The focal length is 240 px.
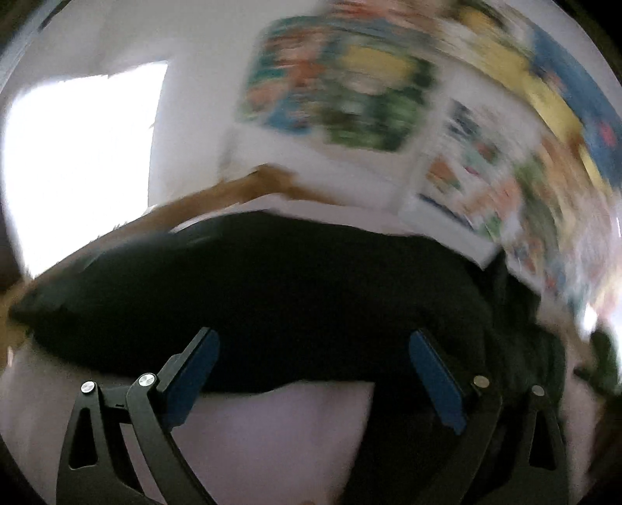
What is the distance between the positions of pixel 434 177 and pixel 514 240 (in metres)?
0.317

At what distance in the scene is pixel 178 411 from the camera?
6.4 cm

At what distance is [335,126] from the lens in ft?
1.785

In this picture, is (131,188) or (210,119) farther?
(131,188)

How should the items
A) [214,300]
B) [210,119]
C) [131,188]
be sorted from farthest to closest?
1. [131,188]
2. [210,119]
3. [214,300]

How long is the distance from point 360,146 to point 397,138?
100mm

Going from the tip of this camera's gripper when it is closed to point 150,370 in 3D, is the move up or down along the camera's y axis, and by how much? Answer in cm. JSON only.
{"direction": "down", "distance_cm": 2.9}

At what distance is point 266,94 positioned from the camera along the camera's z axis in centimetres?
55.2

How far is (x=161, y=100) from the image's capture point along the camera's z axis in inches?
25.98

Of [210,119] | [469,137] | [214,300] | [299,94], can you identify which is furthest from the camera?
[210,119]

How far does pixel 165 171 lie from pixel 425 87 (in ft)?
3.222

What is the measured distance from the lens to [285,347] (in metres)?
0.139

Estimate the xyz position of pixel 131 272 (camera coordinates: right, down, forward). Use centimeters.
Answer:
(-13.0, 0.8, 13.5)

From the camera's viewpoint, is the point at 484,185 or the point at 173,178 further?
the point at 173,178

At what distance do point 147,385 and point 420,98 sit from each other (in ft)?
2.174

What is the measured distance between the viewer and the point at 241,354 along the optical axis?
0.421ft

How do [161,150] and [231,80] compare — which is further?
[161,150]

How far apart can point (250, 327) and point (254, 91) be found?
696 millimetres

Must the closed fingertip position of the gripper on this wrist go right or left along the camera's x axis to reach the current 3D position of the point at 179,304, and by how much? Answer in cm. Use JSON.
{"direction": "left", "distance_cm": 8.4}

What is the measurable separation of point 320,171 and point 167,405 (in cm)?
63.5

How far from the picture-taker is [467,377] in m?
0.068

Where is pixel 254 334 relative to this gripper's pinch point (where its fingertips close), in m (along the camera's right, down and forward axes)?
(-0.035, 0.010, 0.007)

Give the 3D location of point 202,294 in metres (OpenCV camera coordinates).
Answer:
(-0.071, 0.022, 0.142)

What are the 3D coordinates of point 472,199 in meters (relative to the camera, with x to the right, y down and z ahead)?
(0.420, -0.161, 0.504)

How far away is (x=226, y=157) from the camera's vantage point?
0.690 metres

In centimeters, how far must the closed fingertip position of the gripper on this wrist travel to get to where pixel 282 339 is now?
2.5

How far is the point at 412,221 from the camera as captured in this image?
471 mm
